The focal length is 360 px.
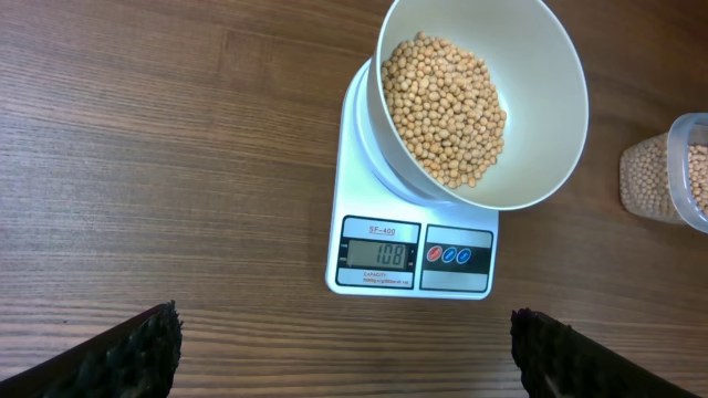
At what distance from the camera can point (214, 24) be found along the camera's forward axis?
11.32 inches

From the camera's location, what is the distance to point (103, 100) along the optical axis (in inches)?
10.11

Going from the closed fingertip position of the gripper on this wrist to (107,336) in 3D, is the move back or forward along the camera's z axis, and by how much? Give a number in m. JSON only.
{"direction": "back", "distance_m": 0.023}

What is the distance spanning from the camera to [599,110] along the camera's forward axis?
1.340 ft

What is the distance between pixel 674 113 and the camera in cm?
44.9

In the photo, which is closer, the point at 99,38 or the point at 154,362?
the point at 154,362

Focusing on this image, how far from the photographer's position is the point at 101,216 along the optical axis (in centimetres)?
24.8

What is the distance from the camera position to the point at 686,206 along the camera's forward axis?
33.0 cm

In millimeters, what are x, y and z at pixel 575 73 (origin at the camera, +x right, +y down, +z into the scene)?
(163, -94, 264)

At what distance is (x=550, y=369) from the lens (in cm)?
8.3

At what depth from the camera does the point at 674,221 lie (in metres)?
0.358

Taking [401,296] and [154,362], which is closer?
[154,362]

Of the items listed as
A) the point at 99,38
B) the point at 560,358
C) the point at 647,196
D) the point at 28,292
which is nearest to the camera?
the point at 560,358

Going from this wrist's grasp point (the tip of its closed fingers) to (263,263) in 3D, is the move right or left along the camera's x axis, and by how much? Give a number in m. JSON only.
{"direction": "left", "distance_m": 0.070}

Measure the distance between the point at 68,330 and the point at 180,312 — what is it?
0.068 m

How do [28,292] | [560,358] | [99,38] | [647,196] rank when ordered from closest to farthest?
[560,358] → [28,292] → [99,38] → [647,196]

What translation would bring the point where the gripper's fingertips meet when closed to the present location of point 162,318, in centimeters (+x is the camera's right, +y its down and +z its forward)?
(-4.6, -0.4, -0.8)

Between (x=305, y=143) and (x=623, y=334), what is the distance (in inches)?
15.31

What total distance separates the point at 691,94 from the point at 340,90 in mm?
477

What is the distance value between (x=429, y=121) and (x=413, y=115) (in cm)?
1.4

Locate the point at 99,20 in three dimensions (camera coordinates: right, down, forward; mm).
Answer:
(-190, -132, 262)

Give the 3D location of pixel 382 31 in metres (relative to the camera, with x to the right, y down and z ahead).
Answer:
(0.016, -0.100, 0.213)

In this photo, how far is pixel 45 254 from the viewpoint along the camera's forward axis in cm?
23.6

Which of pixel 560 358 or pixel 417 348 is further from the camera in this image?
pixel 417 348

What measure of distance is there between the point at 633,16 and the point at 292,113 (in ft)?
1.495

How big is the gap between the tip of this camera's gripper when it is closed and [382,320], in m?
0.218

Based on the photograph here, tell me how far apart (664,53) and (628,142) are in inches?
5.79
